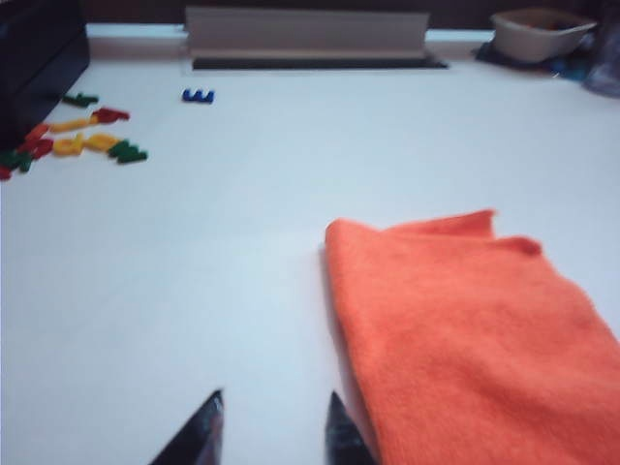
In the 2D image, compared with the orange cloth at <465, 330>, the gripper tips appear lower.
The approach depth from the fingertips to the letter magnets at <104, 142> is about 13 in.
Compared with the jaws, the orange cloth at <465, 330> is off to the right.
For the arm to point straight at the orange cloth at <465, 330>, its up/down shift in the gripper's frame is 3 in down.
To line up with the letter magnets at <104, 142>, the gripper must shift left.
